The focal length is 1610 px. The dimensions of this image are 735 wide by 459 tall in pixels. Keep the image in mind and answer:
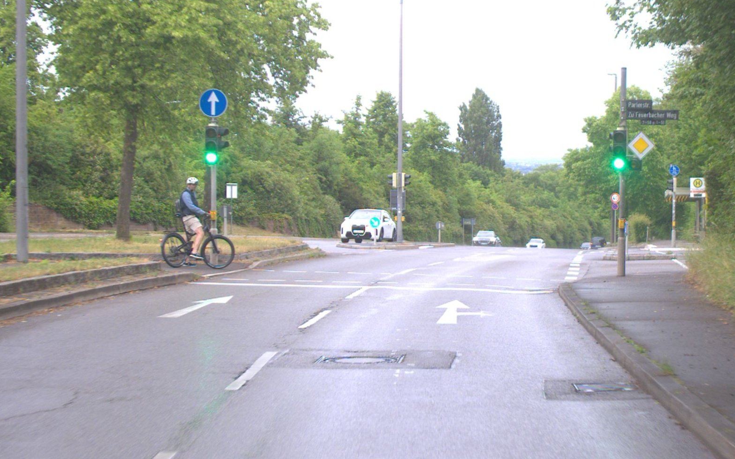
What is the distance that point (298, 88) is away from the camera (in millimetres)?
42323

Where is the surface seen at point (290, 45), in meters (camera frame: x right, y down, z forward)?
(-2.04, -4.83, 42.37)

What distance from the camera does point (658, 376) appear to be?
503 inches

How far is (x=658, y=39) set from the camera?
30007mm

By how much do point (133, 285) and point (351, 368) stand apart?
10.8m

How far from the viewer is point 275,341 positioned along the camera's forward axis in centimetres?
1717

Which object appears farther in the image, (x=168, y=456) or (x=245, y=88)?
(x=245, y=88)

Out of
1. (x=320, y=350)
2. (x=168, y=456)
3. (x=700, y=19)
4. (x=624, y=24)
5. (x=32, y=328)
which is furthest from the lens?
(x=624, y=24)

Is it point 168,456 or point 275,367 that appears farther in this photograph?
point 275,367

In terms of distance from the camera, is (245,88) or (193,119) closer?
(245,88)

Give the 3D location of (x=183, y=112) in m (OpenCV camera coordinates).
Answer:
(-4.37, -2.76, 38.28)

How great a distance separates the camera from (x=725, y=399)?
1095 centimetres

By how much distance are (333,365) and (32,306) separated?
20.2 feet

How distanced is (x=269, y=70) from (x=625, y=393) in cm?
3012

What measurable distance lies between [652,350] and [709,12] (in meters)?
11.8

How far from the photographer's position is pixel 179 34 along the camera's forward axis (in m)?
33.7

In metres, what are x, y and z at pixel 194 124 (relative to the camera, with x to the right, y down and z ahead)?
(-4.12, -2.47, 38.26)

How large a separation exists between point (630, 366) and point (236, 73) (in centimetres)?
2352

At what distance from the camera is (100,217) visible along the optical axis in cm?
7567

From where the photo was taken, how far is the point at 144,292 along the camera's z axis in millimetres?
24693

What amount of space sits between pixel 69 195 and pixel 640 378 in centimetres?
6282

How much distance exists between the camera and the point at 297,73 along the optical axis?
42.7 meters

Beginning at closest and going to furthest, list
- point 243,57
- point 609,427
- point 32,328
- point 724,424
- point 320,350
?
1. point 724,424
2. point 609,427
3. point 320,350
4. point 32,328
5. point 243,57
